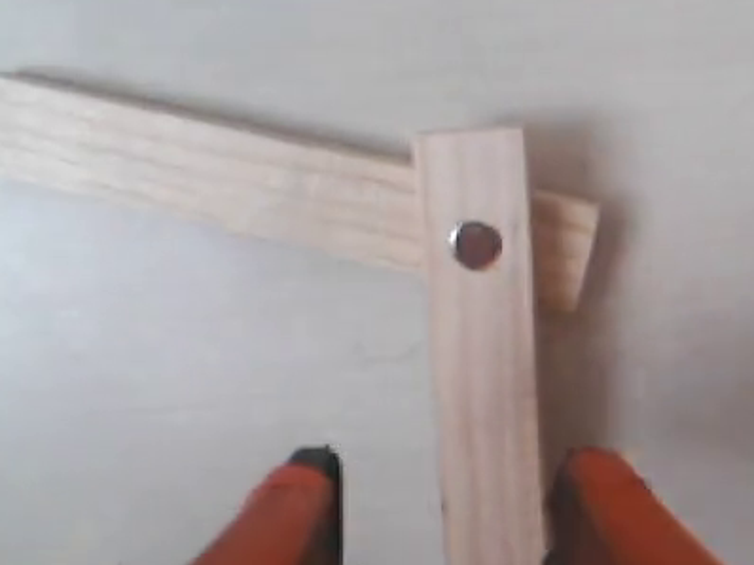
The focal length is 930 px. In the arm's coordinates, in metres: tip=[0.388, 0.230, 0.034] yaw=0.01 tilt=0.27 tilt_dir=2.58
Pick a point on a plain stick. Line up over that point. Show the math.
Plain stick: pixel (207, 171)
Going straight down, the gripper lands at: (492, 437)
Offset right in the picture: about -0.052 m
Offset up in the picture: about 0.038 m
Picture right, in the arm's axes = (cos(yaw), sin(yaw)) = (cos(0.01), sin(0.01)) = (1.000, 0.010)
Picture up, in the arm's axes = (-sin(yaw), cos(yaw)) = (-0.010, 1.000)
Move = offset right * picture right + offset up * picture up = -0.052 * (1.000, 0.010) + 0.038 * (-0.010, 1.000) = (-0.052, 0.037) m
New position = tip + move = (0.388, 0.230) + (-0.052, 0.037) = (0.336, 0.267) m
Distance to move = sqrt((-0.052)^2 + 0.037^2) = 0.064 m
Lined up already (within 0.02 m)? 0.064 >= 0.02, so no
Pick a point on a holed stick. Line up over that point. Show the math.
Holed stick: pixel (482, 423)
Going straight down, the gripper lands at: (492, 437)
Offset right in the picture: about -0.002 m
Offset up in the picture: about 0.002 m
Picture right, in the arm's axes = (cos(yaw), sin(yaw)) = (cos(0.01), sin(0.01)) = (1.000, 0.010)
Picture up, in the arm's axes = (-sin(yaw), cos(yaw)) = (-0.010, 1.000)
Move = offset right * picture right + offset up * picture up = -0.002 * (1.000, 0.010) + 0.002 * (-0.010, 1.000) = (-0.002, 0.002) m
New position = tip + move = (0.388, 0.230) + (-0.002, 0.002) = (0.386, 0.232) m
Distance to move = sqrt((-0.002)^2 + 0.002^2) = 0.003 m
Lined up already (within 0.02 m)? 0.003 < 0.02, so yes
